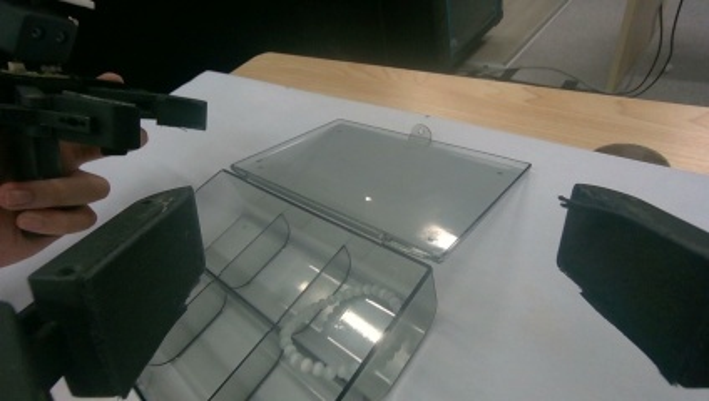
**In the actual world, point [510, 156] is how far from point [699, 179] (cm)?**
10.7 cm

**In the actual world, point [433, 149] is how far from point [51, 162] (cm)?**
27.5 cm

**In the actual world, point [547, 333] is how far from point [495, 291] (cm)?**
3.2 cm

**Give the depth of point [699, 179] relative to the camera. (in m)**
0.216 m

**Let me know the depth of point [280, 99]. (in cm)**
43.3 cm

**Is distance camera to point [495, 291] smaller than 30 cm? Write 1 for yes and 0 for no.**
1

